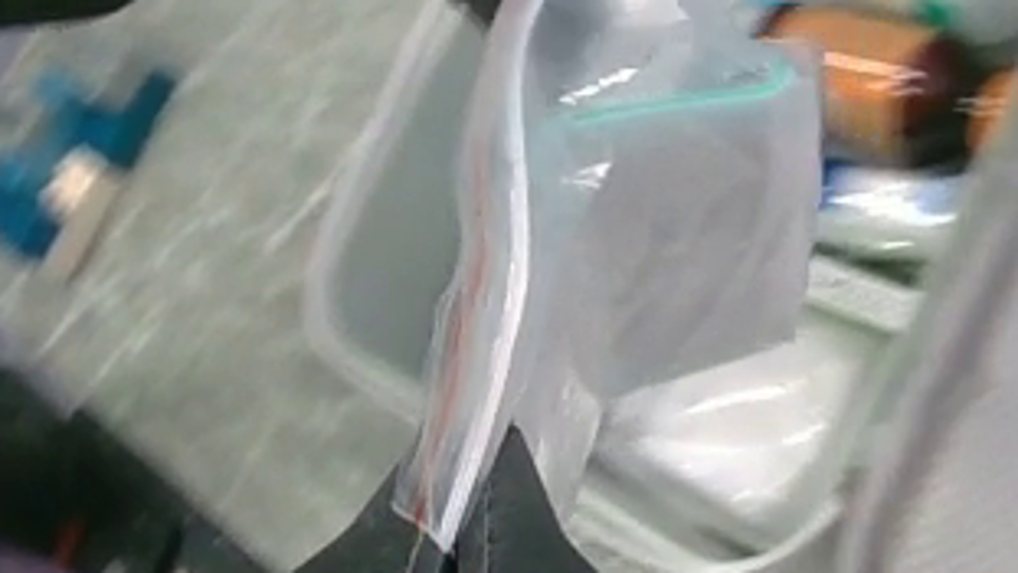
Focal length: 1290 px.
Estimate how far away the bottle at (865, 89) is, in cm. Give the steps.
Physical span ≈ 4.5 cm
Edge pixels: (852, 156), (880, 18)
Apparent span = √((880 - 852)² + (156 - 18)²) = 141 px
Distance = focal length · physical span / apparent span = 1290 · 4.5 / 141 = 41.2 cm
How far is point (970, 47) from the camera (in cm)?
40.2
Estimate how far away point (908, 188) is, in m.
0.393
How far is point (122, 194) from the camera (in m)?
0.705
